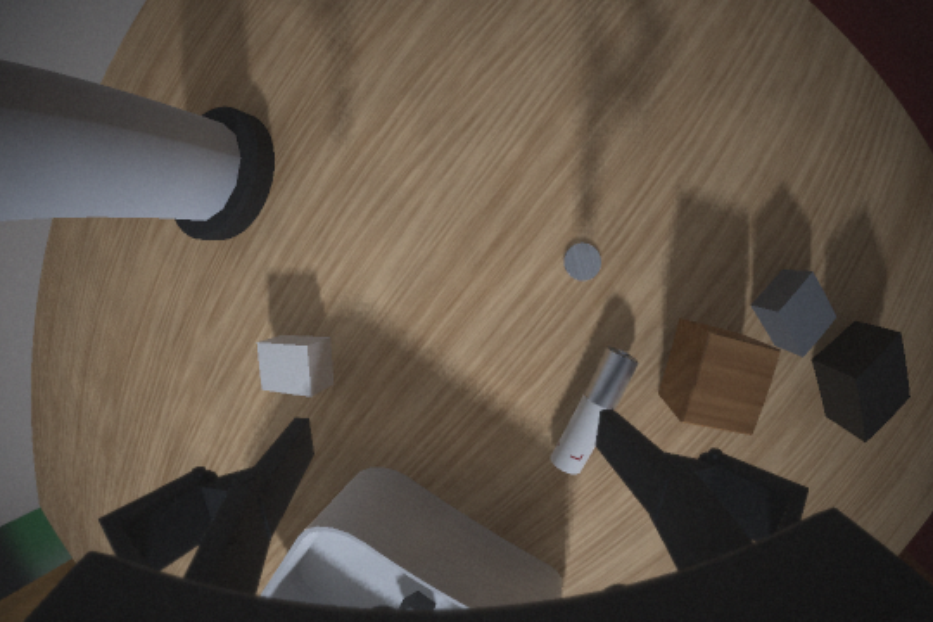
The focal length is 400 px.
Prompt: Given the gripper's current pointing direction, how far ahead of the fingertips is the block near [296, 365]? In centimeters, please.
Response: Approx. 7.0 cm.

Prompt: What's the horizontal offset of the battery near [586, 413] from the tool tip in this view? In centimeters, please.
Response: Looks like 6.5 cm right.

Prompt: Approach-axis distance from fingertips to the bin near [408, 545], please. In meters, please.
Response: Estimated 0.023 m.

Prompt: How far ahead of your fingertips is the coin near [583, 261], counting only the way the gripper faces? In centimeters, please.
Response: About 5.4 cm along the axis.

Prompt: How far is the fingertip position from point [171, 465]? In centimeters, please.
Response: approx 30.9 cm

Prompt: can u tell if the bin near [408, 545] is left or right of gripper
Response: Left, I think.

